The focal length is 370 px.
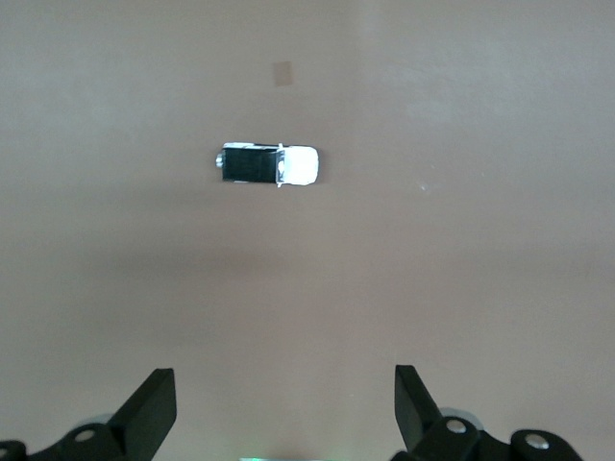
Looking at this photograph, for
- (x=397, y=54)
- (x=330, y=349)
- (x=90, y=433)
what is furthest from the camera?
(x=330, y=349)

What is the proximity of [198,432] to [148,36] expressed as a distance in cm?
62.7

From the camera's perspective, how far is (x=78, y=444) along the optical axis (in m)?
0.100

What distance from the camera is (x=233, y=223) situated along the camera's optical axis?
1.793 ft

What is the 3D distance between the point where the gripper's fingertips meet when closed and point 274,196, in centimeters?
39.1

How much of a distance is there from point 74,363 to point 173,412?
1.936ft

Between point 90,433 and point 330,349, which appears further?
point 330,349

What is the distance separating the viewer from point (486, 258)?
1.800 feet

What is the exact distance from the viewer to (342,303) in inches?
22.62

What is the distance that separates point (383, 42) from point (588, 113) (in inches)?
11.40

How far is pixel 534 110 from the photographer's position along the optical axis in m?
0.493

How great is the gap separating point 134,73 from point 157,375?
0.470 metres

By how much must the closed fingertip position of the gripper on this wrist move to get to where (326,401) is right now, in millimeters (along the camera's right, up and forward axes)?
(37, -218, 458)

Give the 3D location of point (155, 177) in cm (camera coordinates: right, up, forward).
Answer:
(-22.2, 8.2, 53.2)

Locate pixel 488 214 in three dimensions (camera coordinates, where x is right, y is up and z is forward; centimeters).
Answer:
(25.5, 2.9, 53.1)

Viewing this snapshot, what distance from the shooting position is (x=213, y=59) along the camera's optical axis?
488 millimetres

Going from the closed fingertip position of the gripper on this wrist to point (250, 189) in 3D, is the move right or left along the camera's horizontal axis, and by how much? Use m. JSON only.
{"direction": "left", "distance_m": 0.076}

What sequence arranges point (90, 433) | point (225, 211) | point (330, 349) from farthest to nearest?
point (330, 349) → point (225, 211) → point (90, 433)

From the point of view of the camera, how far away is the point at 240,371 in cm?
61.1

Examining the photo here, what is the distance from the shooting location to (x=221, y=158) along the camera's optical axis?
49.3 centimetres

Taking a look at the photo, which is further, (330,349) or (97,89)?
(330,349)

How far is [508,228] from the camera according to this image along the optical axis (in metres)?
0.536

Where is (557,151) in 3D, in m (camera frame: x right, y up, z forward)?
(0.339, 0.114, 0.506)

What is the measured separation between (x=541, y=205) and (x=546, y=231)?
42 millimetres

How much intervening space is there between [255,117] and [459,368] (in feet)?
1.639

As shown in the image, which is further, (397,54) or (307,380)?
(307,380)

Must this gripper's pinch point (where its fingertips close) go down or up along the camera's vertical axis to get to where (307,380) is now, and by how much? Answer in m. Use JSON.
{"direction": "down", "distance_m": 0.179}
